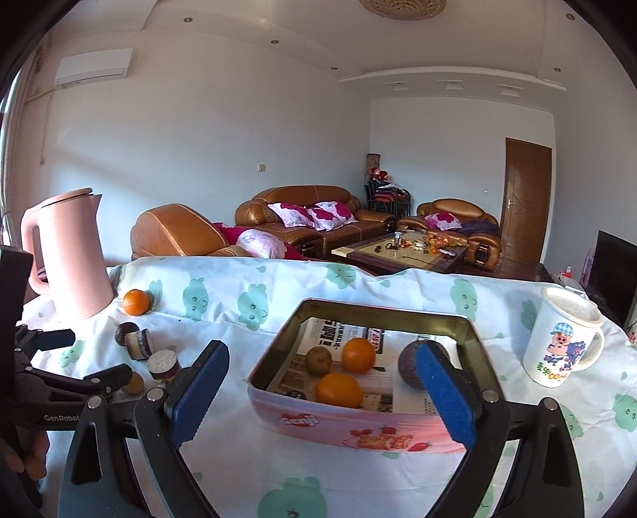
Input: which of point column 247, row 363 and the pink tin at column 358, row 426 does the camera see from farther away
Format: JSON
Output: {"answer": "point column 247, row 363"}
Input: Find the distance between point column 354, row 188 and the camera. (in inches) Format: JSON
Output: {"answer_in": 166.3}
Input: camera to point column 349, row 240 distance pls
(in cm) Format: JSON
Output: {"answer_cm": 269.7}
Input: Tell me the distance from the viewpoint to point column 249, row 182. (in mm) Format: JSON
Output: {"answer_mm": 2653}
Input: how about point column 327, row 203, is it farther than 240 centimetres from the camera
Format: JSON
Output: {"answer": true}
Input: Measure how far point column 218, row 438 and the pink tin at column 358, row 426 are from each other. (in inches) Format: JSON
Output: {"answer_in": 4.4}
